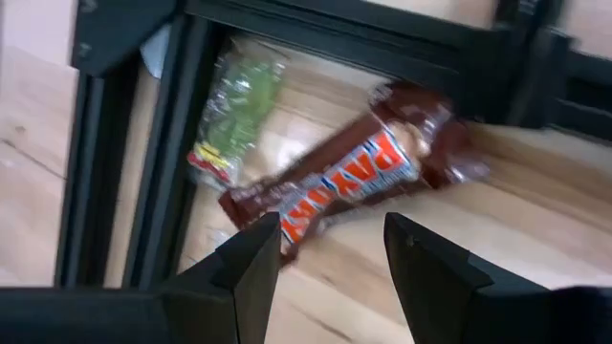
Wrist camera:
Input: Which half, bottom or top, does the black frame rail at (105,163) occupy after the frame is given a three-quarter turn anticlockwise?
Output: top
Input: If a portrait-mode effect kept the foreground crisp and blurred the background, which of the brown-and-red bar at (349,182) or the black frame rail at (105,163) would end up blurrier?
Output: the black frame rail
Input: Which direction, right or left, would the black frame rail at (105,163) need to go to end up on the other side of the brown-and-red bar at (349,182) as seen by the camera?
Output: right
